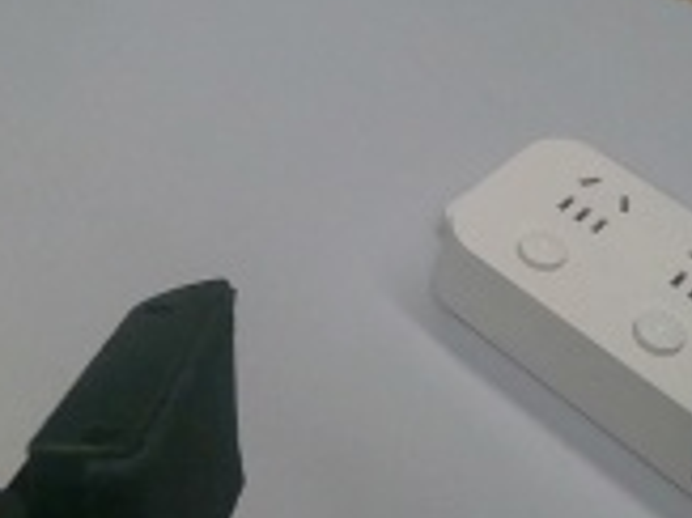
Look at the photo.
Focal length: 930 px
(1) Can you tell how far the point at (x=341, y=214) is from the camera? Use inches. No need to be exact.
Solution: The camera is 13 in from the point at (x=341, y=214).
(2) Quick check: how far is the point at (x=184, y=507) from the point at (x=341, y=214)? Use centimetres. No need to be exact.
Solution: Estimated: 24 cm.
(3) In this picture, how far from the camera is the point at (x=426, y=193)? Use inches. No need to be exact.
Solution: Close to 13 in.
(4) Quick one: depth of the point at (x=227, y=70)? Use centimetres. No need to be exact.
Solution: Looks like 36 cm.
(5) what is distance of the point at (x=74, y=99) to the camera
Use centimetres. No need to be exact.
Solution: Maybe 35 cm.
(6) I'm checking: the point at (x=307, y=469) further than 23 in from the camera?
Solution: no
